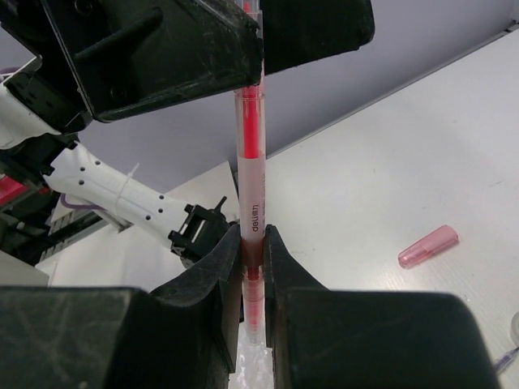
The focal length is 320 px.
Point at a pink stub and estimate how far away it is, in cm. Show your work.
Position in the image: (429, 247)
Opposite edges: (398, 261), (455, 232)
Size in the image = sqrt((455 - 398)**2 + (261 - 232)**2) = 64 px
Physical size ~ 8.5 cm
Distance = focal length * physical size / size in the image = 320 * 8.5 / 64 = 42.5 cm
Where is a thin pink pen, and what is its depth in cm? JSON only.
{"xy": [252, 179], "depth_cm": 11.5}
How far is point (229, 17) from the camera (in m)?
0.073
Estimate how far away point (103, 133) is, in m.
0.650
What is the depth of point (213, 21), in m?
0.076
